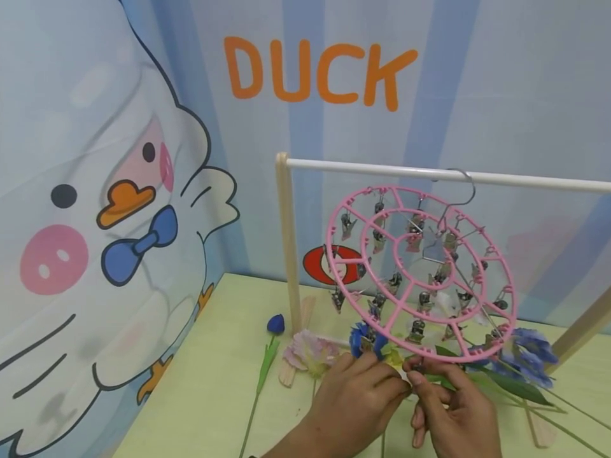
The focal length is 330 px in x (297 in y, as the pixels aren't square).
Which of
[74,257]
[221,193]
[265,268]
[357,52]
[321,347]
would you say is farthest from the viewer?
[265,268]

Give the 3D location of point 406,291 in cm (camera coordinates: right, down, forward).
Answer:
(12.8, 8.9, 42.5)

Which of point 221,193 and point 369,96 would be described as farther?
point 221,193

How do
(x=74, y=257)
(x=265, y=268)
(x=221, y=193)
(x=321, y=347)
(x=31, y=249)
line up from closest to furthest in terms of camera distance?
(x=31, y=249)
(x=74, y=257)
(x=321, y=347)
(x=221, y=193)
(x=265, y=268)

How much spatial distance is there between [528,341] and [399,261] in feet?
0.78

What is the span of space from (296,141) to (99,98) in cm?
29.3

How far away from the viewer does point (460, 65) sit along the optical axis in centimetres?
43.3

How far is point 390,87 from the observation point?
0.46 meters

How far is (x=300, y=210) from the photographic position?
0.64m

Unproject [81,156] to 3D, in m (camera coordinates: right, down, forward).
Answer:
(-0.244, -0.087, 0.347)

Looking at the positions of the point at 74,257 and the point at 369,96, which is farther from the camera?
the point at 369,96

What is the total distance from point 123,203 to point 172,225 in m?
0.12

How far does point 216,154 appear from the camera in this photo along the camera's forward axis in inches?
23.98

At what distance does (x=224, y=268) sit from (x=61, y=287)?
47.4 centimetres

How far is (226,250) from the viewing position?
2.578ft

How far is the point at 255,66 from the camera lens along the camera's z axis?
1.557ft

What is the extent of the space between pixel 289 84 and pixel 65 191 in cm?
33.7

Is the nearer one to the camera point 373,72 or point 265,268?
point 373,72

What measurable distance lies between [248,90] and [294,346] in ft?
1.66

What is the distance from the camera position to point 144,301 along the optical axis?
502mm

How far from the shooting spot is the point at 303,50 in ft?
1.49

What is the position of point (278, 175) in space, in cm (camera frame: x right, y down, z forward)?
(-3.3, -7.4, 40.6)

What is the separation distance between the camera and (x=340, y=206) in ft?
1.54
